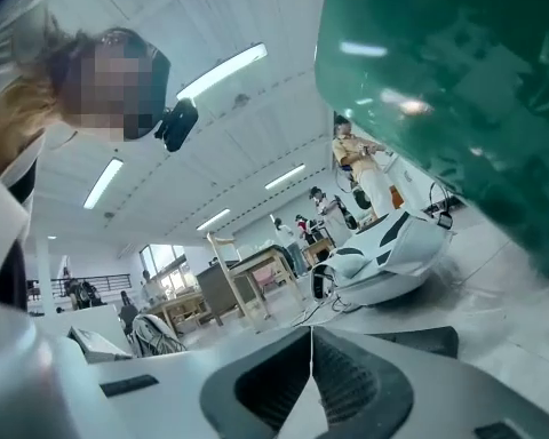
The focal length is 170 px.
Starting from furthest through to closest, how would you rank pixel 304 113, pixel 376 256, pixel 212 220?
pixel 212 220, pixel 304 113, pixel 376 256

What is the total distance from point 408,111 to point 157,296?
427.7cm

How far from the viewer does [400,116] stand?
0.21m

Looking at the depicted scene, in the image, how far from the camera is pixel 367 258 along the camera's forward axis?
389mm

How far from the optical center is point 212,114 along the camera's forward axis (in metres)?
2.64

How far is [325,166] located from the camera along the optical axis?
211.14 inches

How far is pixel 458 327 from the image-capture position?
154mm

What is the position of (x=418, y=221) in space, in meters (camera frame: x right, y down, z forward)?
(0.232, -0.002, 0.222)

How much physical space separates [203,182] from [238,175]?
35.16 inches

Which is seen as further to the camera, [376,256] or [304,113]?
[304,113]

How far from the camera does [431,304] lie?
0.27m

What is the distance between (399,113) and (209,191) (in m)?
4.66

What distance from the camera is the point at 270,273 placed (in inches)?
203.38

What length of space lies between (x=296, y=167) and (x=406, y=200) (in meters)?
3.32

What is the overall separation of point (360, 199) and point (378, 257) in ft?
6.00

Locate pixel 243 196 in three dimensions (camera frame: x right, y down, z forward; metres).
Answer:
(-0.931, -0.692, 5.186)

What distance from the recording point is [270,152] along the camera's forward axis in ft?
13.64

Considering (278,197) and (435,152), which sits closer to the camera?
(435,152)

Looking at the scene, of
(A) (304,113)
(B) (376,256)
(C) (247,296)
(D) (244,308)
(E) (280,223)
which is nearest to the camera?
(B) (376,256)

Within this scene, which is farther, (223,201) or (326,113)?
(223,201)

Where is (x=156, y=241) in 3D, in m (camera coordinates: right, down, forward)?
(-3.431, 0.563, 4.668)

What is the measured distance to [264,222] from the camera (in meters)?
5.34

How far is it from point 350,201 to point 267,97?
362.3 centimetres
